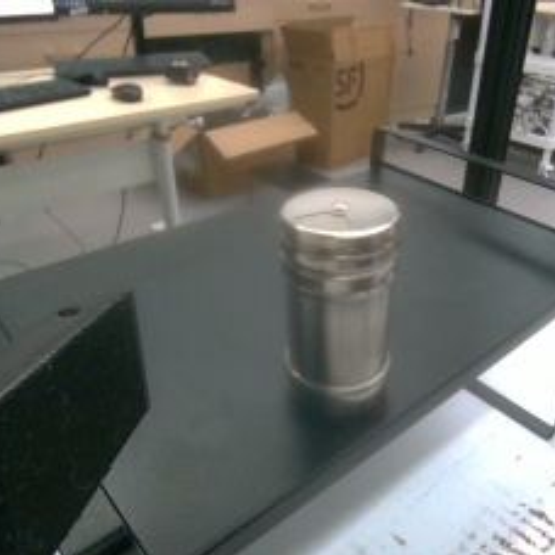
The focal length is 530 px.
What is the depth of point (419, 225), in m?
0.350
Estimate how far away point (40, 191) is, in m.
1.546
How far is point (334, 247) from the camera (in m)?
0.165
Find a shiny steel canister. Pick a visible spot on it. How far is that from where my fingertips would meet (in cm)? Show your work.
Where the fingertips would meet: pixel (388, 302), depth ≈ 11.2 cm
Shiny steel canister: pixel (339, 222), depth ≈ 16.9 cm
Forward = object depth − fingertip depth = 16.9 − 11.2 = 5.7 cm
Right of the fingertips ≈ -1.1 cm
Down from the fingertips ≈ -2.4 cm
Straight-line distance = √(forward² + right² + down²) = √(5.7² + (-1.1)² + (-2.4)²) = 6.3 cm
